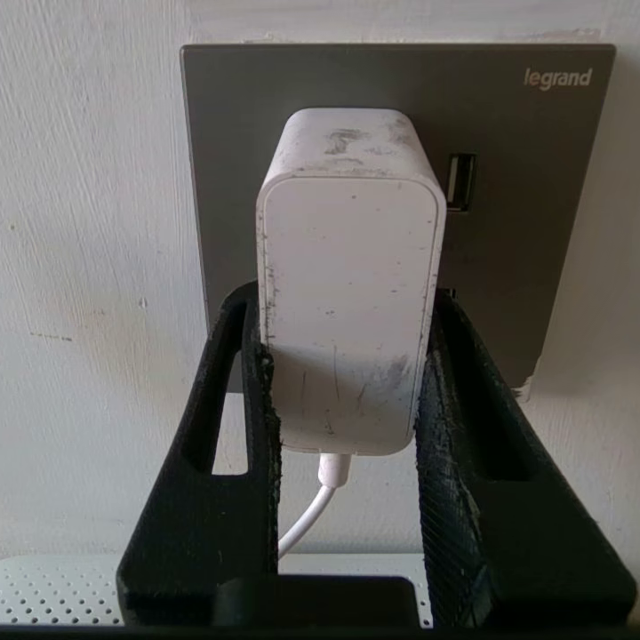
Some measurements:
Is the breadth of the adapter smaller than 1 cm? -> No
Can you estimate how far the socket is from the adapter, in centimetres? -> 6.1 cm
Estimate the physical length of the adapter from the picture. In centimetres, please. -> 7.2 cm
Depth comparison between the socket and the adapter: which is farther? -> The socket
